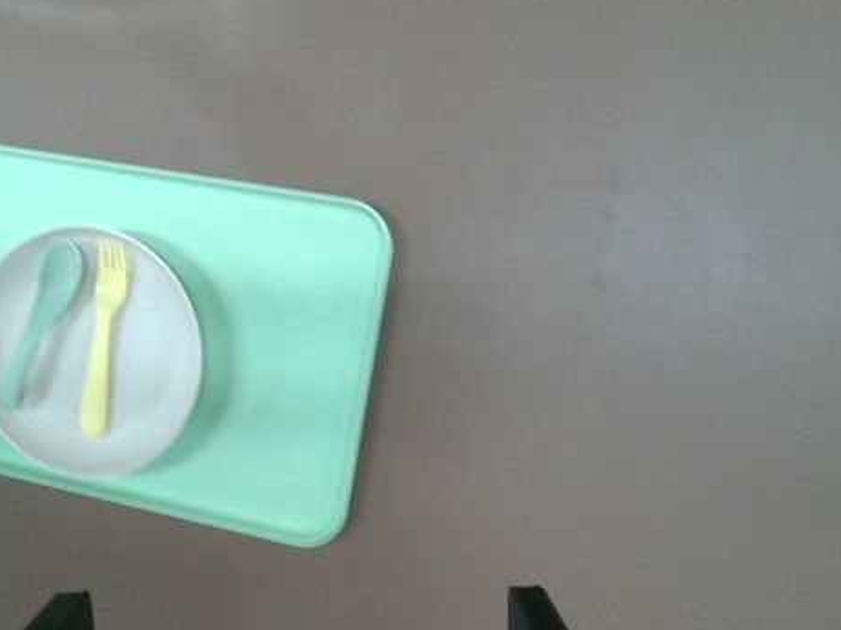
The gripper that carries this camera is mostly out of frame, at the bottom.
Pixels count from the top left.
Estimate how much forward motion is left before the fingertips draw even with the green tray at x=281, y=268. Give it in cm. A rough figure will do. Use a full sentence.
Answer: Ignoring sideways offset, the green tray at x=281, y=268 is ahead of the fingertips along the gripper's axis by 38 cm.
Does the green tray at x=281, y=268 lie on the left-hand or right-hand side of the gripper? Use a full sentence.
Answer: The green tray at x=281, y=268 is positioned to the gripper's left.
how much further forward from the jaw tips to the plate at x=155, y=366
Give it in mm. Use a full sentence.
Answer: Along where the gripper points, the separation between its tips and the plate at x=155, y=366 is 401 mm.
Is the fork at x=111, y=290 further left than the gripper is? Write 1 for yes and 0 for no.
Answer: 1
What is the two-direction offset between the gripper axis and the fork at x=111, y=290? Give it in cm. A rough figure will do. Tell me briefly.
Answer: Go 17 cm left and 6 cm up.
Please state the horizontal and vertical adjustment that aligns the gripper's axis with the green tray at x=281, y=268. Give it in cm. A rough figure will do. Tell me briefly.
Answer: The gripper should go 4 cm left and 7 cm up.
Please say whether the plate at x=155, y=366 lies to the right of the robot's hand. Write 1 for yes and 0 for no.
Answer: 0
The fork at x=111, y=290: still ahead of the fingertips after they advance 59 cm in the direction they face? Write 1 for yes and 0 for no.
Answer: 0
